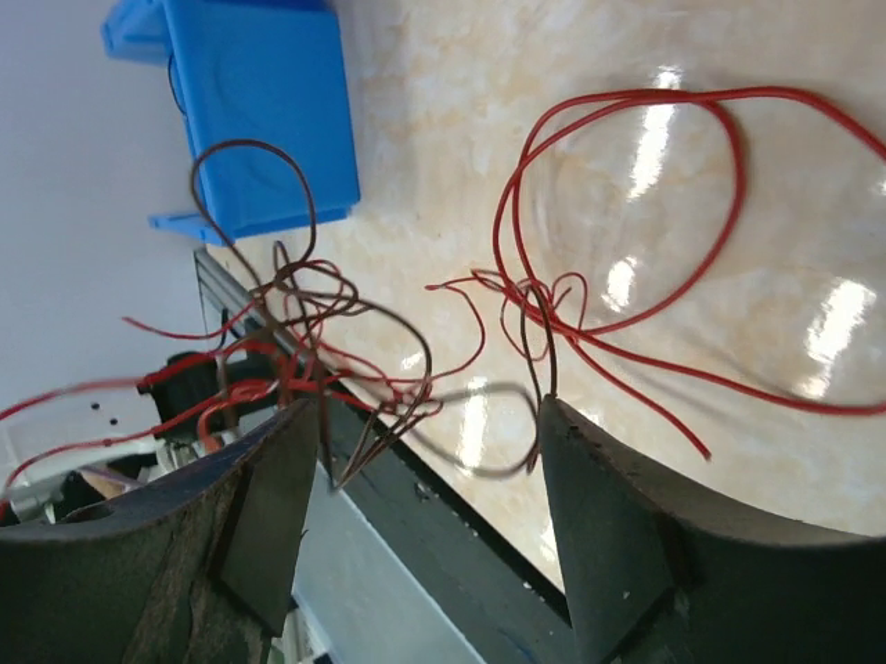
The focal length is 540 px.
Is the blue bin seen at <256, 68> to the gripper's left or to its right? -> Left.
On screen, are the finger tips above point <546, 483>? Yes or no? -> Yes.
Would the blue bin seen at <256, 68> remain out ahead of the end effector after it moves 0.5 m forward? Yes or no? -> No.
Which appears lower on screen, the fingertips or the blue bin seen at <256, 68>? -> The fingertips.
